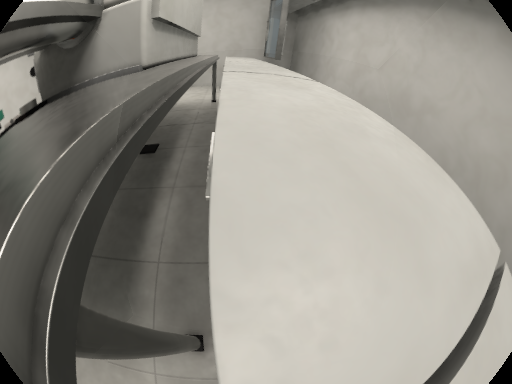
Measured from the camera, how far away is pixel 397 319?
0.260 feet

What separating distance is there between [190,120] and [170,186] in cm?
131.4

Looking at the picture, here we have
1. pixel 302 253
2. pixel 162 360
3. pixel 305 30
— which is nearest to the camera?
pixel 302 253

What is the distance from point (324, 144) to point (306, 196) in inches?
4.93

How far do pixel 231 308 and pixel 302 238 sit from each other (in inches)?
2.80

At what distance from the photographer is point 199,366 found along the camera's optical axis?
0.49 meters

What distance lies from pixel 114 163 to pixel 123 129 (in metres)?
0.07

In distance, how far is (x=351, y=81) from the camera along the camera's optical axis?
6.127ft

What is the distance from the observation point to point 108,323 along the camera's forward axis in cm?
12.8

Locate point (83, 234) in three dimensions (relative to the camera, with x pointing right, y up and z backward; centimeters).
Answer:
(-13.5, -3.3, -9.4)

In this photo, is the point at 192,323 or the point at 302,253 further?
the point at 192,323

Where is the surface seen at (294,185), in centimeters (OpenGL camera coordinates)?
(3.7, 0.6, -17.3)

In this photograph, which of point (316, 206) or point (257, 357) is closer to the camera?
point (257, 357)

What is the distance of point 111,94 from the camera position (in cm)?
22.3

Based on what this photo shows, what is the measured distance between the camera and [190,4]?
2.529ft

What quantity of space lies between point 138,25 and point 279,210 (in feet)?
2.88

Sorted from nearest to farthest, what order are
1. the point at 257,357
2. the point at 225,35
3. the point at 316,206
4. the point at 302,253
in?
the point at 257,357 → the point at 302,253 → the point at 316,206 → the point at 225,35

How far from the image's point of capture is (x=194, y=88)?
12.143 ft

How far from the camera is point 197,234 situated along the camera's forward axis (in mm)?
1003

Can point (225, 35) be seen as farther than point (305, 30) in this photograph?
Yes

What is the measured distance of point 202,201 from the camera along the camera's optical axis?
1.19 metres

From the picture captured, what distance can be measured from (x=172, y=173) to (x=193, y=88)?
339.9cm

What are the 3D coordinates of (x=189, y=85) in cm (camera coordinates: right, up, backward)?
(-21.7, 34.7, -49.5)
